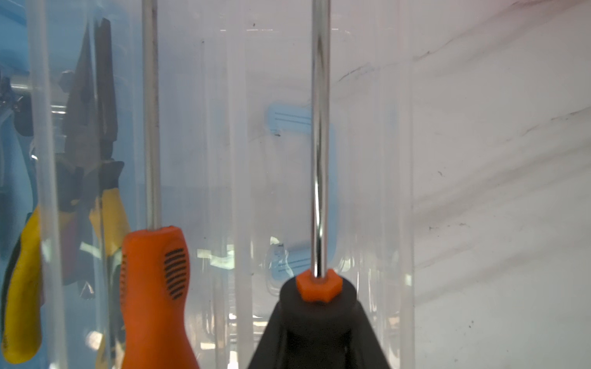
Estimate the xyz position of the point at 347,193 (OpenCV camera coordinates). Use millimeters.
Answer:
(45, 6, 218)

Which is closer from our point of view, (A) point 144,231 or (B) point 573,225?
(A) point 144,231

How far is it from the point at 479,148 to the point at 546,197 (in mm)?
73

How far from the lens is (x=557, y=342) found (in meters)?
0.222

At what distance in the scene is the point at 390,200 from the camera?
0.217 m

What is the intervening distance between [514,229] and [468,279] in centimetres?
5.7

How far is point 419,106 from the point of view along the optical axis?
0.210 m

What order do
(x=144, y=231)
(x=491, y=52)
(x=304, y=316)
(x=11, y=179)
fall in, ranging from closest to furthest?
1. (x=304, y=316)
2. (x=144, y=231)
3. (x=491, y=52)
4. (x=11, y=179)

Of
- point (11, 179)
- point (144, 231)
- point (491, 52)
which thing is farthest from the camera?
point (11, 179)

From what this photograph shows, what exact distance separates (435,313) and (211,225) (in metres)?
0.206

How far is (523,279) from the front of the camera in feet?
0.716

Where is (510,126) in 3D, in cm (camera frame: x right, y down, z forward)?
(18.6, -4.6, 20.8)

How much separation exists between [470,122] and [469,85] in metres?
0.030

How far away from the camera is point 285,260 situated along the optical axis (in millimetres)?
225

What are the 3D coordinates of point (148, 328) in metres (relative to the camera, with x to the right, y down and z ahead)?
(-0.049, 0.045, 0.096)

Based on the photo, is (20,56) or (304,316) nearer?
(304,316)

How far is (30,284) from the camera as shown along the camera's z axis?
0.141 metres

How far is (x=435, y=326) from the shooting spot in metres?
0.225

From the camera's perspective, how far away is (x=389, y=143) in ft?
0.700

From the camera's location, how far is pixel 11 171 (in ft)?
0.734

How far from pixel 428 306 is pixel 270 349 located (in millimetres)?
203

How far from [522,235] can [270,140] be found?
232mm

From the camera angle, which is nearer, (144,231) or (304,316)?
(304,316)
